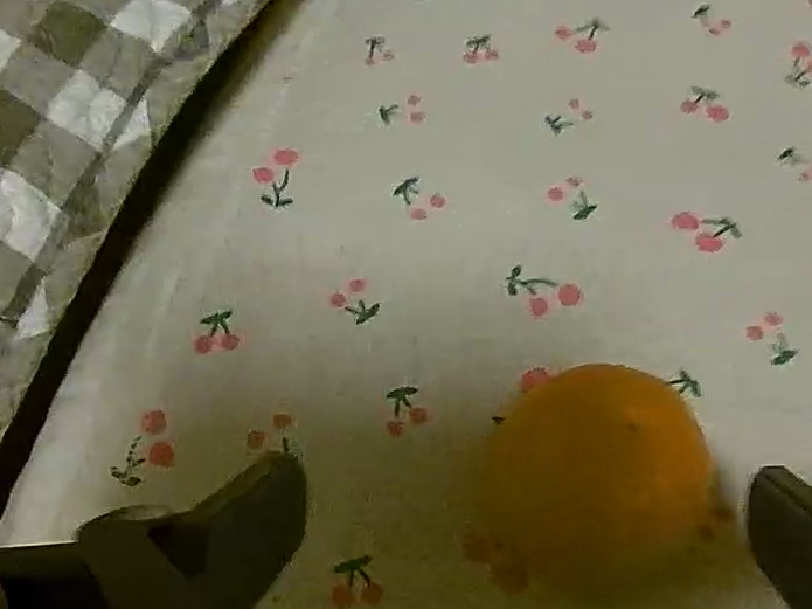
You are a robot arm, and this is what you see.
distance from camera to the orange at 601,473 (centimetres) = 14.4
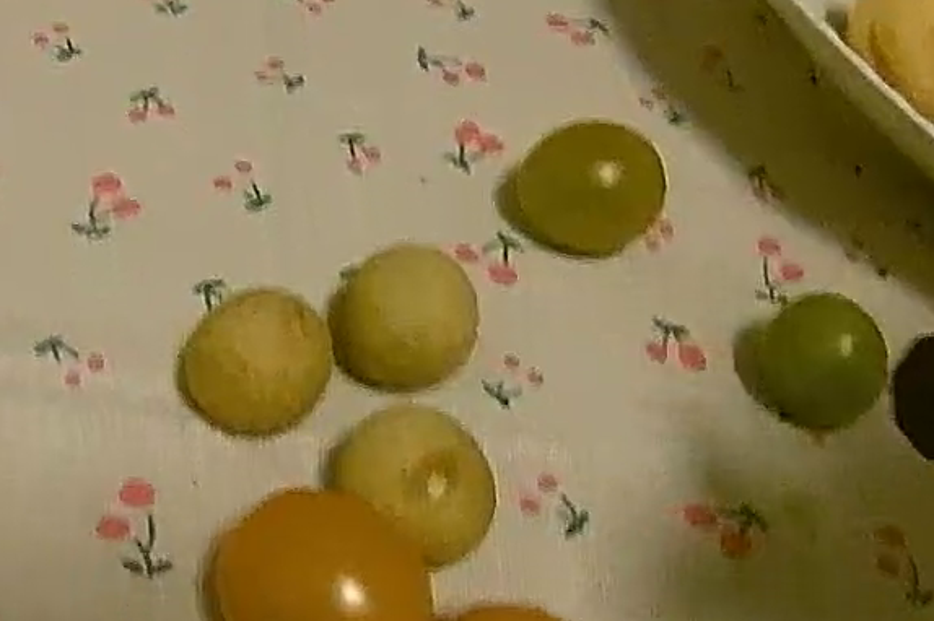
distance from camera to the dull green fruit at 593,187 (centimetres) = 24.0
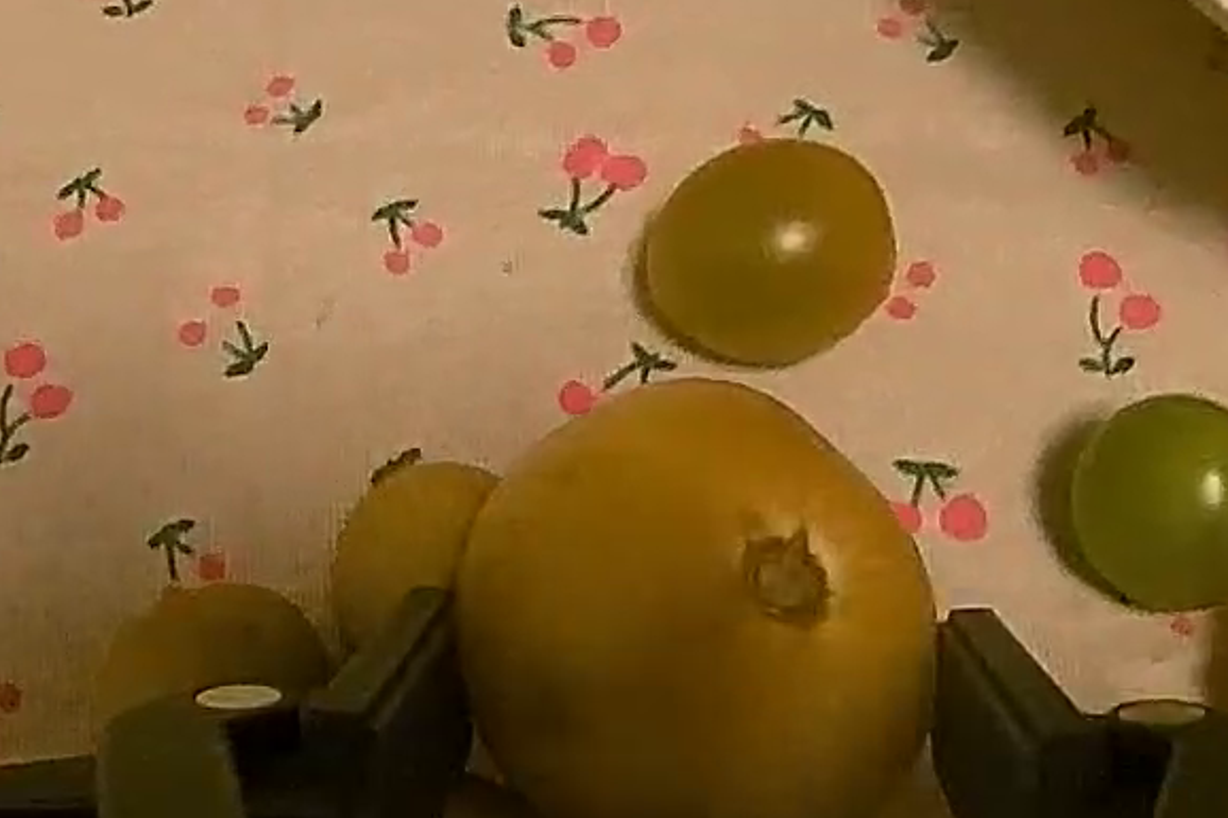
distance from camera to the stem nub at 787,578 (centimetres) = 13.7
